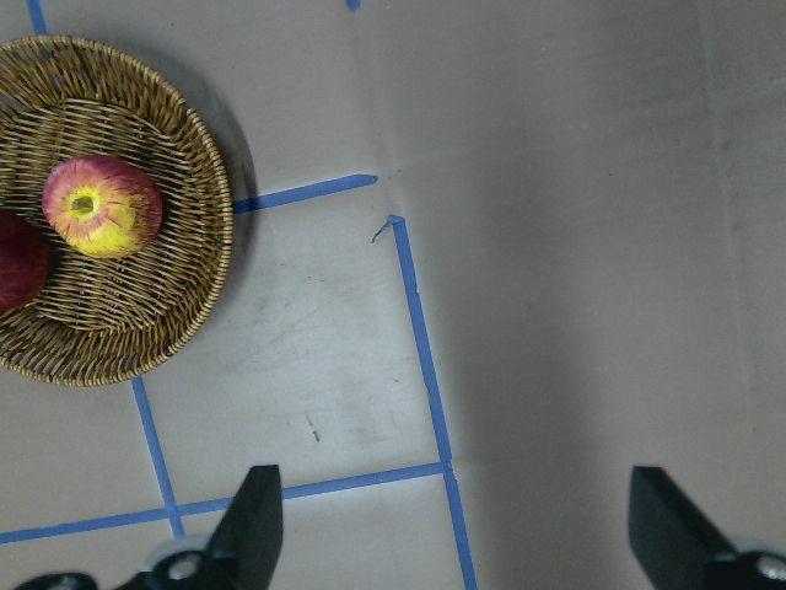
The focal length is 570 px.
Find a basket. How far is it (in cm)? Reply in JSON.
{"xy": [107, 320], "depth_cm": 45.0}
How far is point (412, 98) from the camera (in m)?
0.42
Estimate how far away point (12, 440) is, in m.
0.48
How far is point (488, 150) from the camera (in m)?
0.42
